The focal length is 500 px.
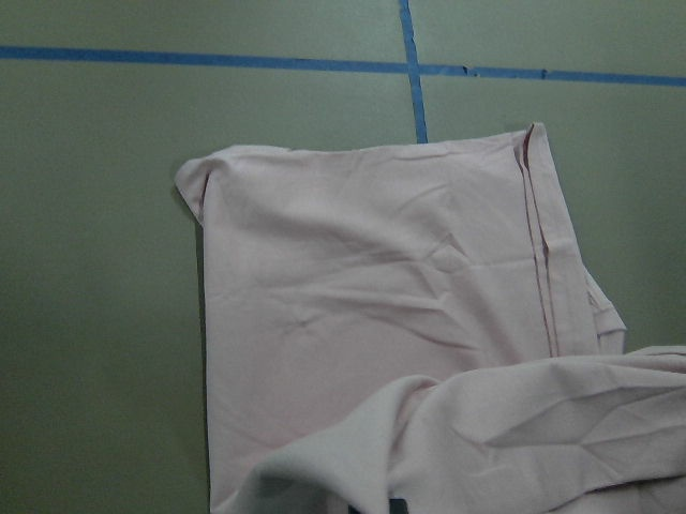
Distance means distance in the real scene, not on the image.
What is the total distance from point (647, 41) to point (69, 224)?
21.71 inches

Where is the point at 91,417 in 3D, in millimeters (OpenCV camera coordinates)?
(-165, 103, 326)

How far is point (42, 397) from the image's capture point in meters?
0.322

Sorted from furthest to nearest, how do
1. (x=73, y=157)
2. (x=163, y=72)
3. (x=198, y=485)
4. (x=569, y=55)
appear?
(x=569, y=55) → (x=163, y=72) → (x=73, y=157) → (x=198, y=485)

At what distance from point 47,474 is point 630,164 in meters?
0.526

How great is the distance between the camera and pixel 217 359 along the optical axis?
0.349 m

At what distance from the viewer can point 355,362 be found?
36.8 centimetres

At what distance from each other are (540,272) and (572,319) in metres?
0.046

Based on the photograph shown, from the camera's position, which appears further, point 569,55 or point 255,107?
point 569,55

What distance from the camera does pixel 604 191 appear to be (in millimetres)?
447

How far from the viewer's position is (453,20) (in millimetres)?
448

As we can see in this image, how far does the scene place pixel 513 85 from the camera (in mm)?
448

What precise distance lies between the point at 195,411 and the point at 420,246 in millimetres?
205

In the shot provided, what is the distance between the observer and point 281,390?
35.3 centimetres

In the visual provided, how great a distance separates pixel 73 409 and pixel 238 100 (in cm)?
25.0

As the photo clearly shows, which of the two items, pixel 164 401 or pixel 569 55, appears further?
pixel 569 55

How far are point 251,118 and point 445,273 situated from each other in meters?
0.195

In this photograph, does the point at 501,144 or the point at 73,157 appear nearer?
the point at 73,157

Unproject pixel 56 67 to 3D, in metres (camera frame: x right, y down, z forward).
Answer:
(-0.212, -0.142, 0.366)

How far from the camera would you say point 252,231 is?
0.370m

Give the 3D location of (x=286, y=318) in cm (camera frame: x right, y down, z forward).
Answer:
(-4.1, 4.3, 36.3)

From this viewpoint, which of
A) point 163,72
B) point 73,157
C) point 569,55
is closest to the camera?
point 73,157

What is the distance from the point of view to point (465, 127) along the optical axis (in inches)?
16.84
